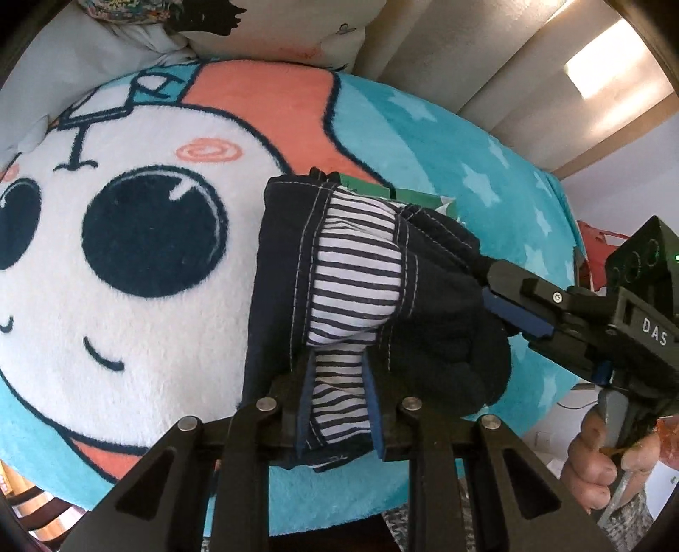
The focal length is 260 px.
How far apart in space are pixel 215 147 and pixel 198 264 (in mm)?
88

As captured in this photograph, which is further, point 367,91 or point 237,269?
point 367,91

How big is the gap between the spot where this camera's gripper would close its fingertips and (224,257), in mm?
82

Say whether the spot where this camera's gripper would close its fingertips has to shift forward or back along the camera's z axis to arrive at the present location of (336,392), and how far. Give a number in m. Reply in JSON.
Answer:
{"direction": "back", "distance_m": 0.019}

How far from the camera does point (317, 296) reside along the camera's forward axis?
0.354 ft

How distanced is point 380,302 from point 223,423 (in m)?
0.077

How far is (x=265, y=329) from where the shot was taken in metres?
0.106

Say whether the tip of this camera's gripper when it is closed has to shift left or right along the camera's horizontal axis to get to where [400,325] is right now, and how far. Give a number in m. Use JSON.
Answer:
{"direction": "right", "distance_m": 0.029}

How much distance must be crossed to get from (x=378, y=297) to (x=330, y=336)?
26 millimetres

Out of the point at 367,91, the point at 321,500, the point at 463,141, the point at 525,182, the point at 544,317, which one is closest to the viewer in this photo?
the point at 544,317

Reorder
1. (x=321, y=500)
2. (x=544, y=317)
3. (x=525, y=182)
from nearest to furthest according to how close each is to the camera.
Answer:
(x=544, y=317), (x=321, y=500), (x=525, y=182)

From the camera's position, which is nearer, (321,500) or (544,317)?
(544,317)

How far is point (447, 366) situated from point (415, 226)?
7.7 cm

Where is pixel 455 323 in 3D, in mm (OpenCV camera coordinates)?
(60, 19, 121)

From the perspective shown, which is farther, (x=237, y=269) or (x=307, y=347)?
(x=237, y=269)

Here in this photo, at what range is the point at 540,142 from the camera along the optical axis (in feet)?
1.058

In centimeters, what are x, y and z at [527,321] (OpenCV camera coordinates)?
(9.6, 1.8, 10.5)

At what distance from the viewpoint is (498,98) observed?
25.4cm

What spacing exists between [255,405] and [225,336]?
63mm

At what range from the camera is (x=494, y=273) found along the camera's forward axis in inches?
4.54

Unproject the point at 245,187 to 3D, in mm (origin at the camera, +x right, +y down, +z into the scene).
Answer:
(-59, -63, 154)

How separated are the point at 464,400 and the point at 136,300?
7.54 inches

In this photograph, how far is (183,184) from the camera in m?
0.140

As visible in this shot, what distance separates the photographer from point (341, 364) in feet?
0.380

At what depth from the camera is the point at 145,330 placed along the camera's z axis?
0.372 ft

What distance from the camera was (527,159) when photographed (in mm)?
368

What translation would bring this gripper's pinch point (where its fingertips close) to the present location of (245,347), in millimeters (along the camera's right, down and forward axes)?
(-49, -1, 0)
